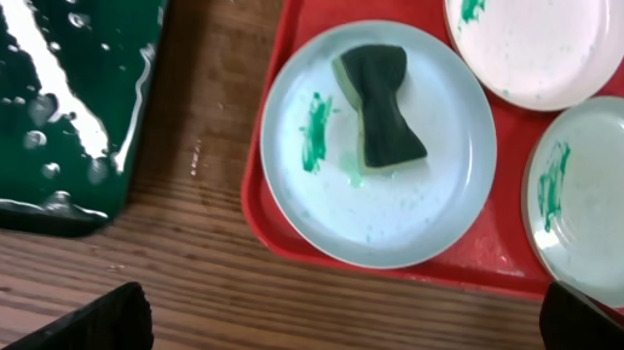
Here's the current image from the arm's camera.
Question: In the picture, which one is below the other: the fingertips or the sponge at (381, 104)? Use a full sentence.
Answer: The fingertips appear below the sponge at (381, 104) in the picture.

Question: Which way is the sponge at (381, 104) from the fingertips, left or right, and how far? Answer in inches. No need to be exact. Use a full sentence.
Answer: The lateral move that lines the hand up with the sponge at (381, 104) is 1 inch to the right.

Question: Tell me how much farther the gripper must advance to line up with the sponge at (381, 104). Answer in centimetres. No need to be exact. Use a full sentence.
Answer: Ignoring sideways offset, the sponge at (381, 104) is ahead of the fingertips along the gripper's axis by 20 centimetres.

